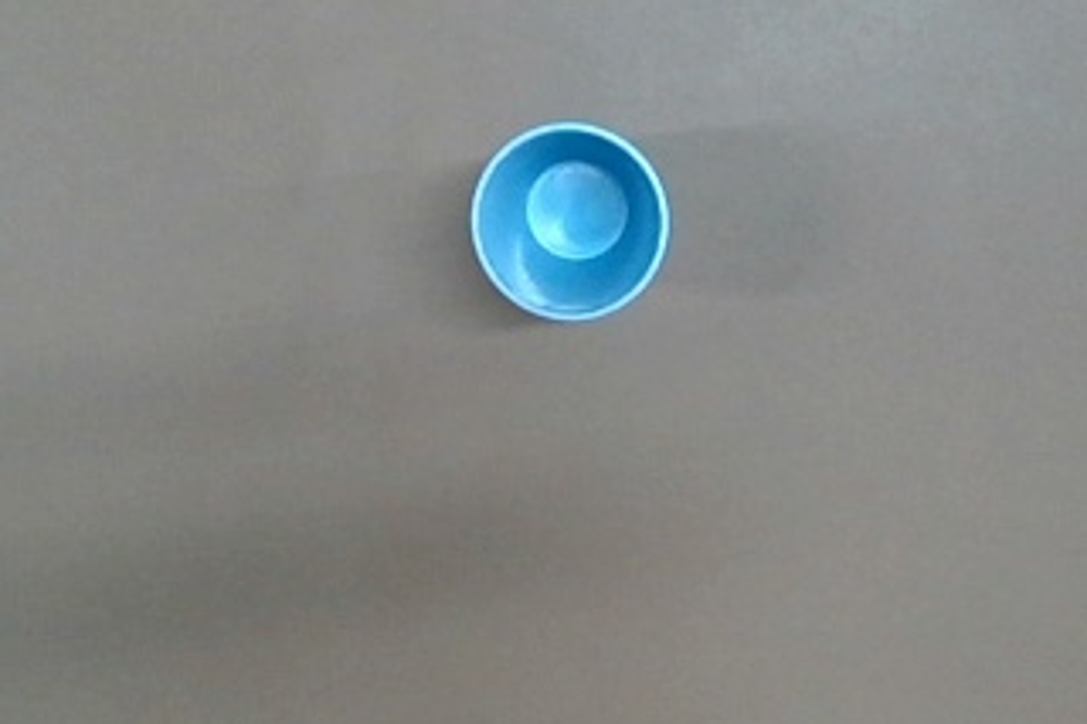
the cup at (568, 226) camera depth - 633mm
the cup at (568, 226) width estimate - 90mm
